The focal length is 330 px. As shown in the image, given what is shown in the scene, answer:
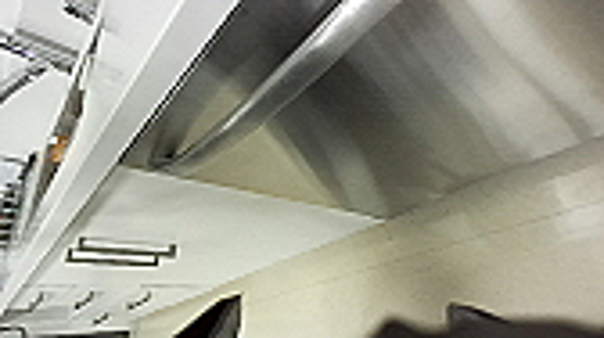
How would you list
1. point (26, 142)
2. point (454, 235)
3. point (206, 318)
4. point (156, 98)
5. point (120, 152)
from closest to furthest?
point (206, 318), point (156, 98), point (120, 152), point (454, 235), point (26, 142)

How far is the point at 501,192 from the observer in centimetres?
83.0

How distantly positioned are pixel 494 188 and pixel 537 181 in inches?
3.72

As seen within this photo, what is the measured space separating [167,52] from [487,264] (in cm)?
86.3

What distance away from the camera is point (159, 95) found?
34.3 cm

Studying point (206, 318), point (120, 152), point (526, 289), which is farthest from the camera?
point (526, 289)

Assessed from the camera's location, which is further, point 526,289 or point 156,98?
point 526,289

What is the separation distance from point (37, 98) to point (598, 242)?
178.1cm

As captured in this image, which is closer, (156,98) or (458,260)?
(156,98)

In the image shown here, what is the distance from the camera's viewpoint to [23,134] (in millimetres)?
1419

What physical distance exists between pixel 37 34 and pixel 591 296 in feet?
5.336

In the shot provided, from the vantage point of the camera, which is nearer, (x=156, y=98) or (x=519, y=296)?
(x=156, y=98)

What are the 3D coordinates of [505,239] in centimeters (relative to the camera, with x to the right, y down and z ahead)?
(50.5, 17.5, 80.4)

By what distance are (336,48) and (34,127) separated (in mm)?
1629

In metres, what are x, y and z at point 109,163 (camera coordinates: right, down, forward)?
(-0.268, -0.007, 0.454)

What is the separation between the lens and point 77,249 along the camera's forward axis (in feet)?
2.620

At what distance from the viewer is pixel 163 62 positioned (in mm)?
308

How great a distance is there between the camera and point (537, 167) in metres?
0.786

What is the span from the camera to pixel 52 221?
616mm

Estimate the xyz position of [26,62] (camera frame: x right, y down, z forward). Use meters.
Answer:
(-0.913, -0.353, 1.076)

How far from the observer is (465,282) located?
2.767 feet

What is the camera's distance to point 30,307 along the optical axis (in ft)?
4.656

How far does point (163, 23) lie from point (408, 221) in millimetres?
897
